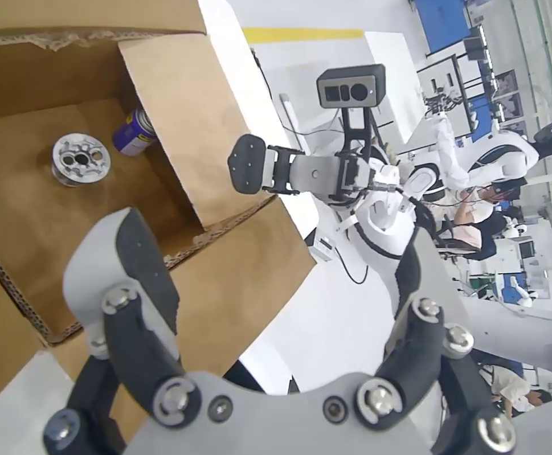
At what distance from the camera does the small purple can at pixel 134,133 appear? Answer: Approx. 33.7 centimeters.
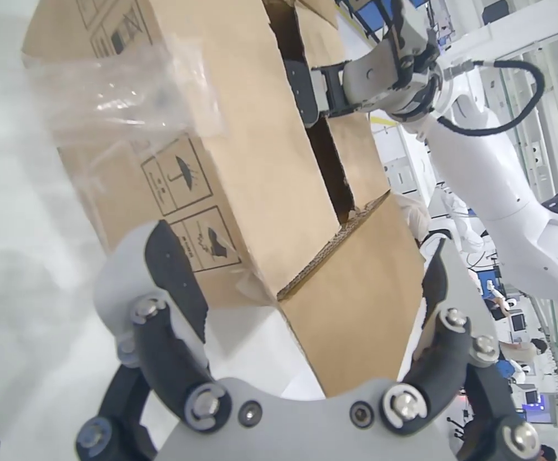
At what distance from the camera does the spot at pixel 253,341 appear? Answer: Approx. 33.3 centimeters.
